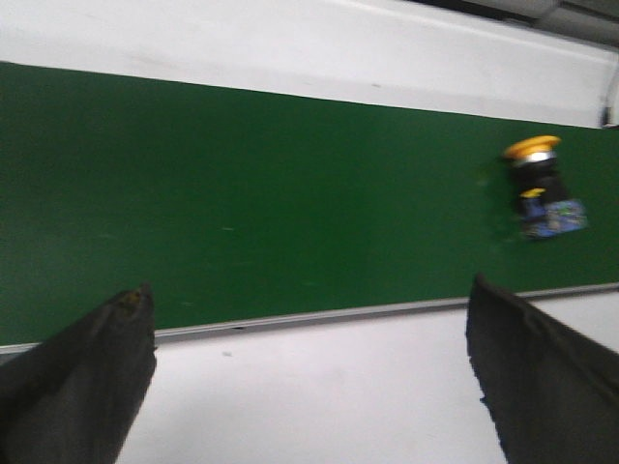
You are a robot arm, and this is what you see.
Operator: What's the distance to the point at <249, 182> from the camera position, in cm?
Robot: 29.2 cm
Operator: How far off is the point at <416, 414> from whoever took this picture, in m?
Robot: 0.344 m
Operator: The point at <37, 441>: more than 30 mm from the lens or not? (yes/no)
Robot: Yes
